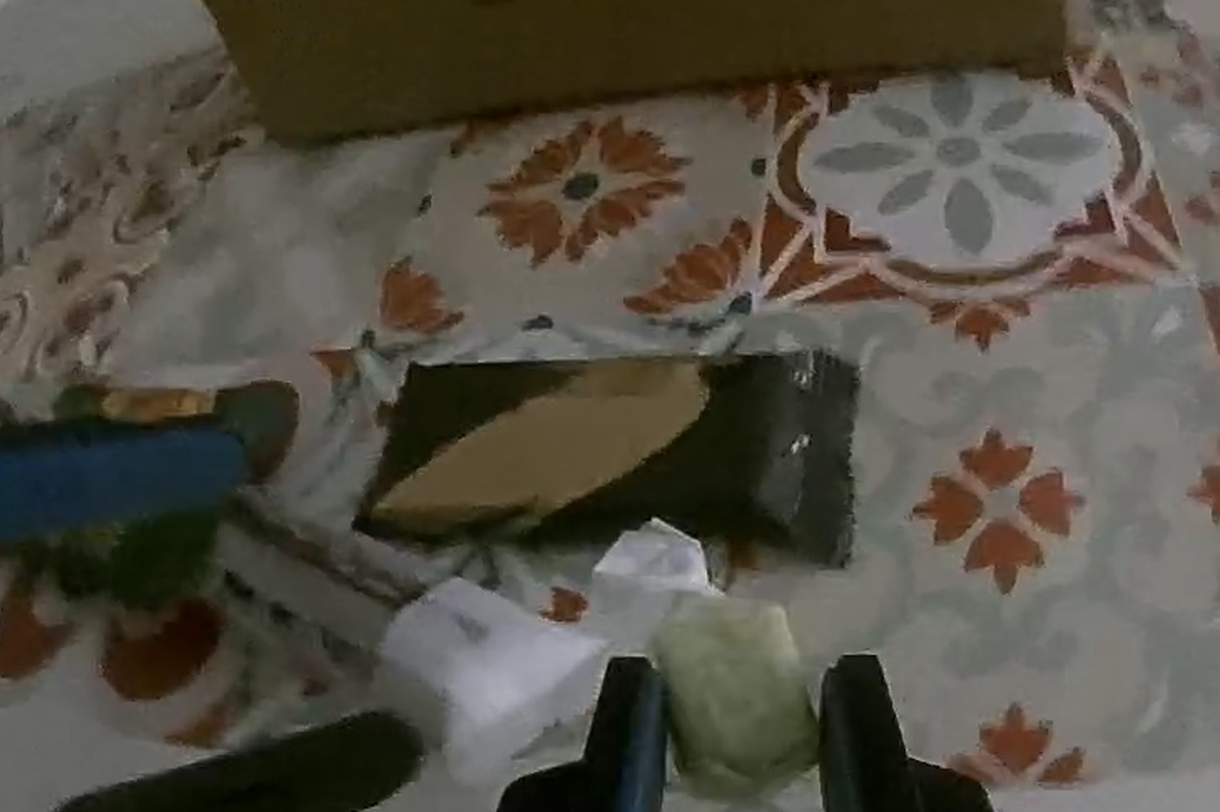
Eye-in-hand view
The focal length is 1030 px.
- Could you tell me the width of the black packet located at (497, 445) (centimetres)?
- 3.2 centimetres
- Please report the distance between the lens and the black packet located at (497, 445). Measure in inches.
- 7.1 inches
